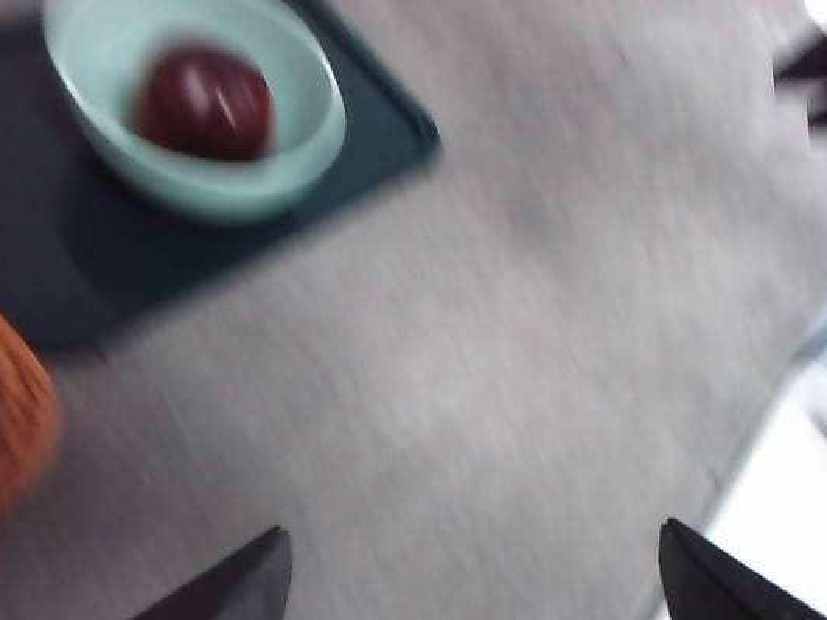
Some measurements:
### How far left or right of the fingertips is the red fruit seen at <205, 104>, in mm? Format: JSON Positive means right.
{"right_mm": -123}

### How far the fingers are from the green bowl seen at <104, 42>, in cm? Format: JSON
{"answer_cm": 33.2}

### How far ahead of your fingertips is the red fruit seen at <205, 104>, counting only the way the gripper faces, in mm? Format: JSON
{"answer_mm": 234}

